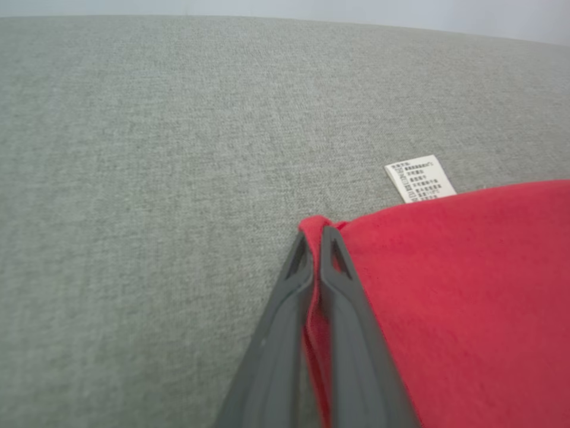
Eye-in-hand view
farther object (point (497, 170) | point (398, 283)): Point (497, 170)
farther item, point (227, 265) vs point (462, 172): Point (462, 172)
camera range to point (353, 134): 0.127 m
